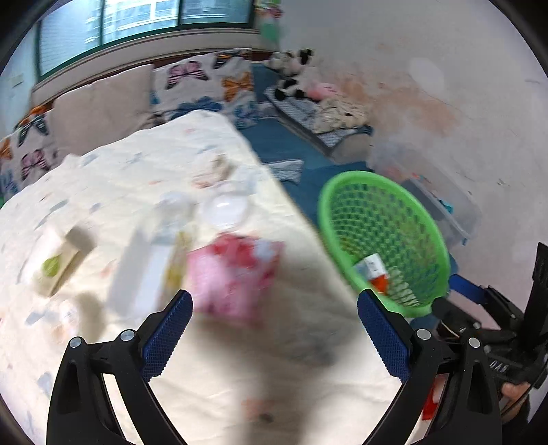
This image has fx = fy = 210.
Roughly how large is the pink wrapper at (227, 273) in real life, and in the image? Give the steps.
Real size ≈ 7.5 cm
Opposite edges: (187, 260), (268, 286)
Apparent size = √((268 - 187)² + (286 - 260)²) = 85 px
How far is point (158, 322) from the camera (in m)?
0.076
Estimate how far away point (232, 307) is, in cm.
14.4
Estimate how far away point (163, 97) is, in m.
0.762
